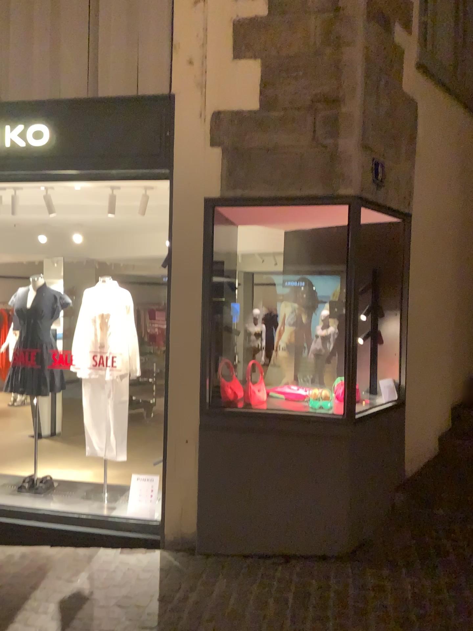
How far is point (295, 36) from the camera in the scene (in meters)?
3.36

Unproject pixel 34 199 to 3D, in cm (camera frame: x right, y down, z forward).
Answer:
(-156, -84, 408)

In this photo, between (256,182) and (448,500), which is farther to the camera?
(448,500)

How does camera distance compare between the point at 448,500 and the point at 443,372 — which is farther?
the point at 443,372

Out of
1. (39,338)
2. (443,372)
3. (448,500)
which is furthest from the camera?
(443,372)

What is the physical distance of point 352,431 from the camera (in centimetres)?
343

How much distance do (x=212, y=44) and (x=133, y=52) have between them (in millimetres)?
818

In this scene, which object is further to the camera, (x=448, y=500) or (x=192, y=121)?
(x=448, y=500)

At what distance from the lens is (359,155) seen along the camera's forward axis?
11.0 ft

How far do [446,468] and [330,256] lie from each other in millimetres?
1966

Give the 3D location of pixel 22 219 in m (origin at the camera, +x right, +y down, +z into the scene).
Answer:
(-1.76, -0.73, 4.33)

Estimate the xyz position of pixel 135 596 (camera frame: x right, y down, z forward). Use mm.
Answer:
(-565, 1626, 2973)

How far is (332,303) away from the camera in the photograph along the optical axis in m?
4.29

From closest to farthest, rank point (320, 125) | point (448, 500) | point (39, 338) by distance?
point (320, 125) < point (448, 500) < point (39, 338)

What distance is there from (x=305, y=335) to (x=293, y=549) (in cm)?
193

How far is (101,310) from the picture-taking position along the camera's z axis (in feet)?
13.4

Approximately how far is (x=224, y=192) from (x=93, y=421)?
2116 millimetres

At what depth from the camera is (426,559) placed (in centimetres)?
311

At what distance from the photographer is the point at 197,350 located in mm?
3561

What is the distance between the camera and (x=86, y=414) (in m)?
4.22

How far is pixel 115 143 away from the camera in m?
3.64

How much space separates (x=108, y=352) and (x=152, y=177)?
140 centimetres

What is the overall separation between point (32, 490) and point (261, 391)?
211 centimetres
